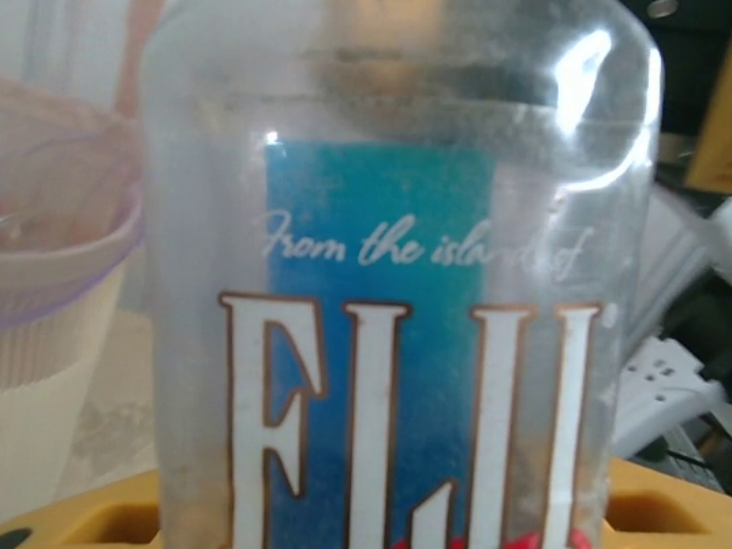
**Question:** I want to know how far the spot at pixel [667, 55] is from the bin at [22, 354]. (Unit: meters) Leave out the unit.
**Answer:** 0.345

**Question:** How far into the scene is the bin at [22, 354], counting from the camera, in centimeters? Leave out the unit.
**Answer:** 30.9

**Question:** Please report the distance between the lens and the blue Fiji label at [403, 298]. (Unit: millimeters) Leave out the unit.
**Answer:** 54

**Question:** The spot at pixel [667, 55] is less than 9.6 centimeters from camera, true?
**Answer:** no

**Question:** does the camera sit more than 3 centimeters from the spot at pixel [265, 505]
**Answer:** yes

